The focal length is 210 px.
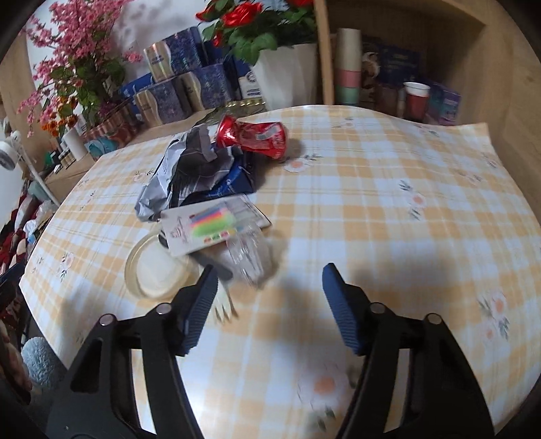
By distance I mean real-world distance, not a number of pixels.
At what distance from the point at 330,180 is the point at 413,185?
0.122m

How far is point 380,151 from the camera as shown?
0.297m

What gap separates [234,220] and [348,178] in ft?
0.526

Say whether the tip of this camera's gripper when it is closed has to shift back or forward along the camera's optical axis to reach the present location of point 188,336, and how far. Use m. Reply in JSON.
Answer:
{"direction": "back", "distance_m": 0.063}

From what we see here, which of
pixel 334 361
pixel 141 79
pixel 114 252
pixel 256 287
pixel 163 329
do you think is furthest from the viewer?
pixel 141 79

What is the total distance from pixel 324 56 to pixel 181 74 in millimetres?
509

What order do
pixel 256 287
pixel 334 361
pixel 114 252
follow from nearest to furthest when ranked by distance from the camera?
pixel 334 361, pixel 256 287, pixel 114 252

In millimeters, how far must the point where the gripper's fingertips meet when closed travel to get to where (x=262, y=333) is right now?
65

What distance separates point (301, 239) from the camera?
21.1cm

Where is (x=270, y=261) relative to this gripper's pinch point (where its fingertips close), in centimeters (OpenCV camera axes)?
(-0.1, 0.6, 6.6)

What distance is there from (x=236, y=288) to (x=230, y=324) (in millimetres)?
35

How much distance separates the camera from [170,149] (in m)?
0.206

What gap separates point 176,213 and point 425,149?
418 millimetres

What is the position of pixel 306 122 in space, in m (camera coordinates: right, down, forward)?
(0.074, -0.196, 0.397)

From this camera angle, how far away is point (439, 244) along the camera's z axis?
0.174m

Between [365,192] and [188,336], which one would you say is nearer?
[188,336]

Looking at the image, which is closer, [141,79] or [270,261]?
[270,261]

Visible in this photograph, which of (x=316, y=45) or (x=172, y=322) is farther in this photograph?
(x=316, y=45)

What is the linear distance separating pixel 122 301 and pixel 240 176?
0.211 metres

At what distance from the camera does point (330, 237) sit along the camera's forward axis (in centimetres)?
20.7

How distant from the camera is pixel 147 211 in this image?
0.671 feet

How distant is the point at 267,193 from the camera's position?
0.264 metres

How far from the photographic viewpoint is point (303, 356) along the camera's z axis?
136 millimetres

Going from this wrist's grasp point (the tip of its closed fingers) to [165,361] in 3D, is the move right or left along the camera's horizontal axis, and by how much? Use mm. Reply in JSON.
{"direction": "left", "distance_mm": 33}

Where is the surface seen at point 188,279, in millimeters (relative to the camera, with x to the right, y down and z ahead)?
(-81, 62, 187)

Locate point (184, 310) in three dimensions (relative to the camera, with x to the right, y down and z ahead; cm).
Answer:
(-3.5, 3.9, 7.4)

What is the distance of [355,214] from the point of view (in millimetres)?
221
